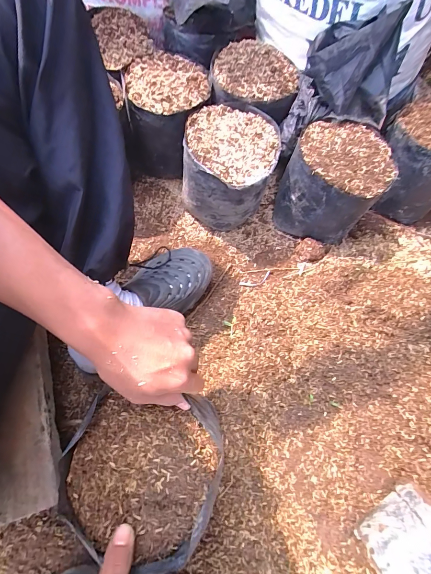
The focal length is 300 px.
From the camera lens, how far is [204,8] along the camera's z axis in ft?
1.77

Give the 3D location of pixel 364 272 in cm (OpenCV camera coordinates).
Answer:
(27.1, -2.6, 54.5)

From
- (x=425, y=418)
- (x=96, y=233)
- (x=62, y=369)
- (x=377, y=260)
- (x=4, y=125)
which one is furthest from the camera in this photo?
(x=377, y=260)

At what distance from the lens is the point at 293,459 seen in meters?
0.46

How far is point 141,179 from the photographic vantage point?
0.64 metres

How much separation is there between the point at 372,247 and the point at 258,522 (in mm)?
488

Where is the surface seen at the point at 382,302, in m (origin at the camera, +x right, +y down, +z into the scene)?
(0.279, 0.026, 0.500)

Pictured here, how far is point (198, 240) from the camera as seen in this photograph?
602mm

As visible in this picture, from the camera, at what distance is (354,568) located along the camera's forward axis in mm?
414

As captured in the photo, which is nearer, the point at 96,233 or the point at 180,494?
the point at 180,494

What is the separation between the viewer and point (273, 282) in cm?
56.3

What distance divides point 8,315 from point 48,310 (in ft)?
0.38

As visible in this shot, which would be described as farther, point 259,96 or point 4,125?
point 259,96

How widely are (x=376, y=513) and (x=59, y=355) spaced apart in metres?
0.52

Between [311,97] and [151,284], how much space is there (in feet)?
1.46

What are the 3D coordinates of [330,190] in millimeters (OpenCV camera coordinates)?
(182, -154, 476)

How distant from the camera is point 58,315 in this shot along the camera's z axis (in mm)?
244

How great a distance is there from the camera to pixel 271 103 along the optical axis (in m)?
0.53

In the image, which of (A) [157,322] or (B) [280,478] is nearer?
(A) [157,322]

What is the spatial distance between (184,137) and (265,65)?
23.1 cm

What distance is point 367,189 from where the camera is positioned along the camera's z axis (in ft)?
1.57

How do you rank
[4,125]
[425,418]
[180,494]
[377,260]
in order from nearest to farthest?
1. [4,125]
2. [180,494]
3. [425,418]
4. [377,260]

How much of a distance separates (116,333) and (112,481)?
0.16 meters
